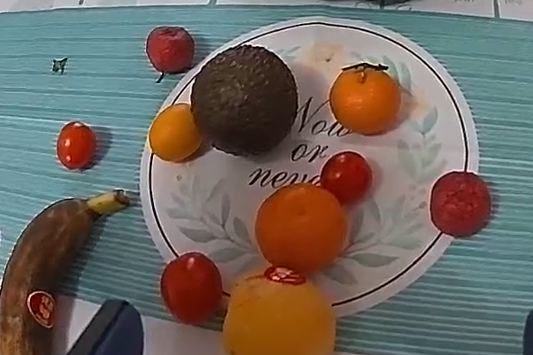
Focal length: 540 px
- How far should the jaws open to grab the dark bumpy avocado?
- 2.3 inches
- Determine whether the small red fruit at column 461, row 202 is narrower than 0.6 inches.
- No
- Can you estimate how far the small red fruit at column 461, row 202 is from the red tomato at column 190, row 281?
- 5.6 inches
